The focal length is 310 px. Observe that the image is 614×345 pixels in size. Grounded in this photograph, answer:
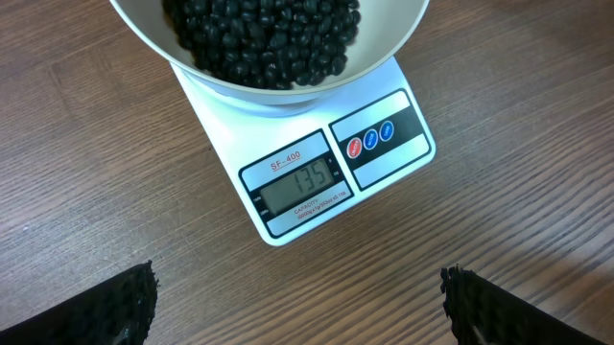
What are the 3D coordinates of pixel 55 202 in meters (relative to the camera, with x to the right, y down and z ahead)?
(-0.177, 0.021, 0.216)

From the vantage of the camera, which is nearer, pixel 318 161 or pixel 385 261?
pixel 318 161

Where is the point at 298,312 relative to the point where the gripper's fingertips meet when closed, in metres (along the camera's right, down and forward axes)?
(-0.006, 0.072, 0.140)

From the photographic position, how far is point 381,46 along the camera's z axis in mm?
175

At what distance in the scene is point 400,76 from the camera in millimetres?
238

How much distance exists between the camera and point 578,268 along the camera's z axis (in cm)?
27.4

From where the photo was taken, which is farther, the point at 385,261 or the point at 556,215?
the point at 556,215

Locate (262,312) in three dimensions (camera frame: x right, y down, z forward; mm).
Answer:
(-34, 104, 231)

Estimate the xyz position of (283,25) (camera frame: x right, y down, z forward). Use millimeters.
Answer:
(-15, -92, 192)

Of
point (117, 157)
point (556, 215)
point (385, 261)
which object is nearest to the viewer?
point (117, 157)

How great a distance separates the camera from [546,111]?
0.928ft

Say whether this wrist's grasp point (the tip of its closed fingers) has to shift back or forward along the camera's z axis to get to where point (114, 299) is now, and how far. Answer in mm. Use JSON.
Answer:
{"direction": "back", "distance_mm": 20}

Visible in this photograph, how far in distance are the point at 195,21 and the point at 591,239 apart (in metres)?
0.370

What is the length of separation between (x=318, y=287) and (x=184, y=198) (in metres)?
0.121

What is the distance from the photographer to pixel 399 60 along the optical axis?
0.265m

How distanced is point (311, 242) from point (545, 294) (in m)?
0.212

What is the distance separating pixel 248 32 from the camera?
0.620ft

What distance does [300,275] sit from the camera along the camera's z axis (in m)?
0.238

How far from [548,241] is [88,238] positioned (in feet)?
1.217

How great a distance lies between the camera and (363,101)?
0.232 m

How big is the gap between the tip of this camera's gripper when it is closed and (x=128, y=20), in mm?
130

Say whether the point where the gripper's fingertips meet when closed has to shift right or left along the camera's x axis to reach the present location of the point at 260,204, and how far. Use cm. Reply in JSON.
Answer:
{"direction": "left", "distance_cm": 3.2}

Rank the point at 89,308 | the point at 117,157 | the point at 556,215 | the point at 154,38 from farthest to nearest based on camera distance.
the point at 556,215
the point at 117,157
the point at 154,38
the point at 89,308

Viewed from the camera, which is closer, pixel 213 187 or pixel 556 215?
pixel 213 187

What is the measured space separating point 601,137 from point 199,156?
1.188 ft

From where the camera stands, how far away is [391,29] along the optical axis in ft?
0.579

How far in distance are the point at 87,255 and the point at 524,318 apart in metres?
0.252
